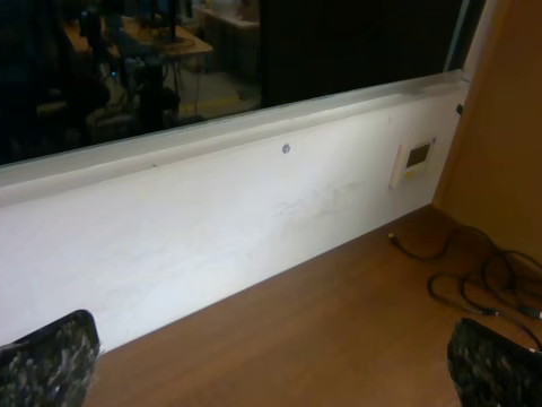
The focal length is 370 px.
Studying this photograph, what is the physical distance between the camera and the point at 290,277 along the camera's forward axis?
0.87 m

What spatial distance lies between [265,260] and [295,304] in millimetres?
116

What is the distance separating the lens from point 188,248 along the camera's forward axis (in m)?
0.68

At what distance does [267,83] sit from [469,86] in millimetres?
596

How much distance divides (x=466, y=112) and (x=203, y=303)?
82.5 centimetres

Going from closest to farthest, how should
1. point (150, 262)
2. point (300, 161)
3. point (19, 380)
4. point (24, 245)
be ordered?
point (19, 380), point (24, 245), point (150, 262), point (300, 161)

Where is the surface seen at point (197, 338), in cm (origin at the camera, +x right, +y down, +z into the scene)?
(-14.7, 26.8, 73.0)

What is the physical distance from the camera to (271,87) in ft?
2.19

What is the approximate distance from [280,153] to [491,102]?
602 mm

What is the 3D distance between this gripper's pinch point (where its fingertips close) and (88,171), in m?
0.50

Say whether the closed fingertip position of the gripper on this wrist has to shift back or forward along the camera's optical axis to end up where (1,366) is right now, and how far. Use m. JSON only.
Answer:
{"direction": "back", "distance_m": 0.030}

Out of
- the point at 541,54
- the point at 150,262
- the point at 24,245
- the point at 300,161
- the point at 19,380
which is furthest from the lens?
the point at 541,54

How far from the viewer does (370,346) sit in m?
0.73

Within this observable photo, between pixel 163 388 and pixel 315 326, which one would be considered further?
pixel 315 326

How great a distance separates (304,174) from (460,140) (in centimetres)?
53.9

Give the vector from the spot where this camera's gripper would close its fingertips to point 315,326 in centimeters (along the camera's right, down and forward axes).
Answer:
(9.1, 22.1, 66.5)

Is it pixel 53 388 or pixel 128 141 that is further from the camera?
pixel 128 141

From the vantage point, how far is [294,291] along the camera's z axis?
835mm

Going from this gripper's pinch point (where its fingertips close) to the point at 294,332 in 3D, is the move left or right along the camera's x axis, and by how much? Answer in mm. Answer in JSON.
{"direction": "right", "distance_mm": 46}

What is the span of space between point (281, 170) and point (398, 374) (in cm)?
44.4

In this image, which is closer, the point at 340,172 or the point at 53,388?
the point at 53,388

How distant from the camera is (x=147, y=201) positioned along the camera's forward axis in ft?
1.89

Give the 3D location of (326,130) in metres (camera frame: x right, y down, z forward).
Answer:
(0.109, -0.141, 0.711)

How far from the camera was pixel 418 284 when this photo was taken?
86.2 cm

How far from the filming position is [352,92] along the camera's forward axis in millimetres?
770

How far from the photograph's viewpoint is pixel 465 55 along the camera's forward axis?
3.017 feet

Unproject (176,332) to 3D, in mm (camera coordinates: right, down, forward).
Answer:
(-189, 260, 738)
